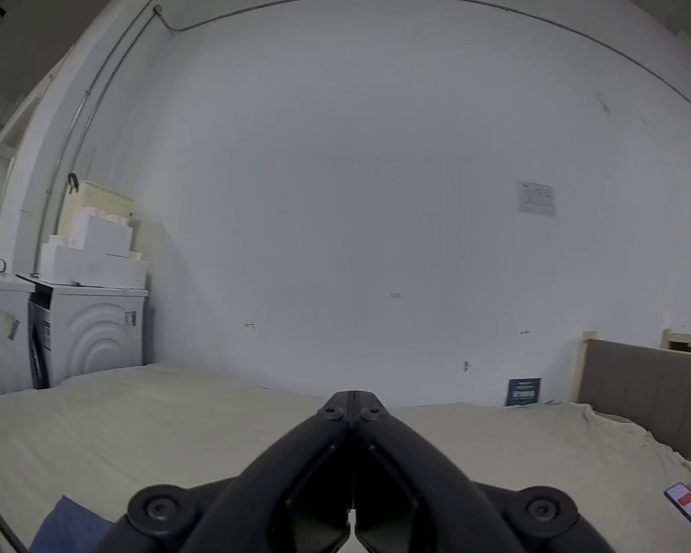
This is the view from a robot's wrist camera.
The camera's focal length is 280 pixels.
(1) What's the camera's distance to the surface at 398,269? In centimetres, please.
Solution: approximately 115.5 cm
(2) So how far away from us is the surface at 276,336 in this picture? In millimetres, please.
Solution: approximately 1203 mm
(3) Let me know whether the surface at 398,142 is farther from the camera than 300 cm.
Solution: no
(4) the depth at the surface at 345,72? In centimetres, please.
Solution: approximately 128.2 cm
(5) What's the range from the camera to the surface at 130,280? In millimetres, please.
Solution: approximately 1128 mm
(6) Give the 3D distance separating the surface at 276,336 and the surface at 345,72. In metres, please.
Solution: approximately 1.443 m
